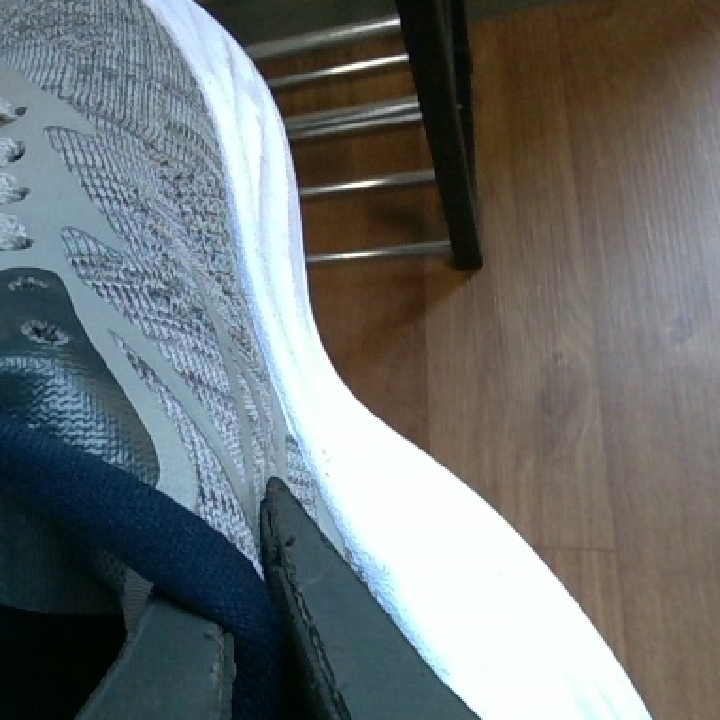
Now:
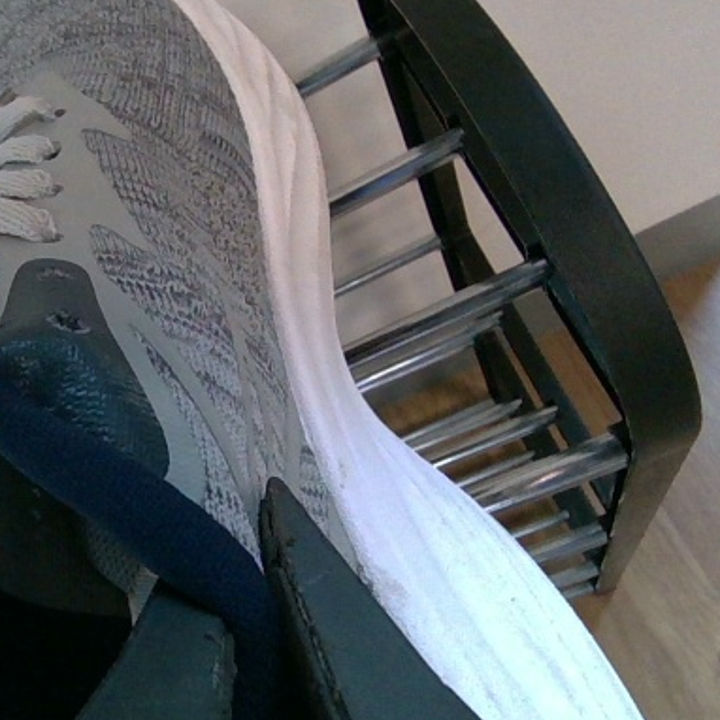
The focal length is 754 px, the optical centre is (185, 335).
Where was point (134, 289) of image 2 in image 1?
moved
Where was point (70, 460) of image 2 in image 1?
on the gripper
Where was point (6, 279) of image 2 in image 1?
moved
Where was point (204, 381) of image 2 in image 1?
moved
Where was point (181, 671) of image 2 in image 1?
on the gripper
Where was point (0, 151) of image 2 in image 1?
moved
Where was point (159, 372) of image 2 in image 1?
moved
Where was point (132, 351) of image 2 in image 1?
moved
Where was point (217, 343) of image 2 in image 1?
moved
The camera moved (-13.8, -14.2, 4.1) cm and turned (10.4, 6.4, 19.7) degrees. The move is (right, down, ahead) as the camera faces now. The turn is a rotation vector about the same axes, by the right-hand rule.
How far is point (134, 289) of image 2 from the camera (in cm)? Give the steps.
In image 1: it moved, so can't triangulate
Estimated depth ≈ 10.2 cm
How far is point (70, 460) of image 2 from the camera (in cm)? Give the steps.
In image 1: it moves with the camera, so can't triangulate
Estimated depth ≈ 7.5 cm
